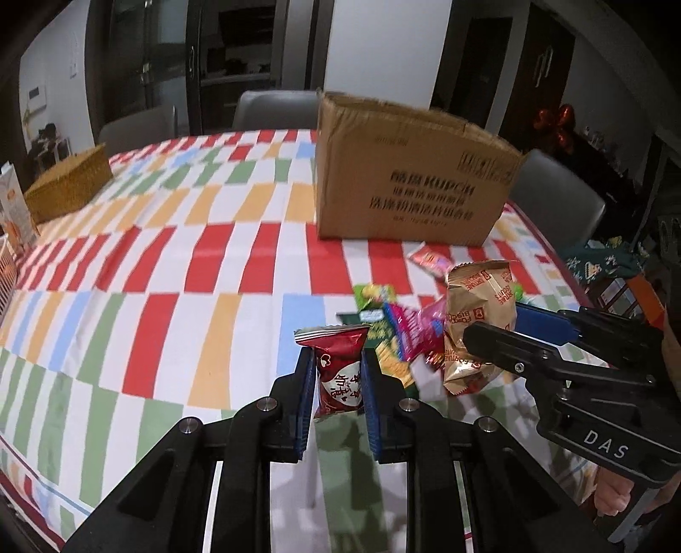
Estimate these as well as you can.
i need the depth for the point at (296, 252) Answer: roughly 28.4 centimetres
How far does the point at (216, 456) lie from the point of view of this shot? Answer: roughly 6.5 centimetres
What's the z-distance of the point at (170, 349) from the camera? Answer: roughly 19.1 centimetres
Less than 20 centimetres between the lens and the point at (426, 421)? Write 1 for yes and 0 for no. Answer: 1
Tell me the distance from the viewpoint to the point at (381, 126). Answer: roughly 20.0 centimetres
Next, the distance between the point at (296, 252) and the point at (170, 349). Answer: roughly 16.6 centimetres
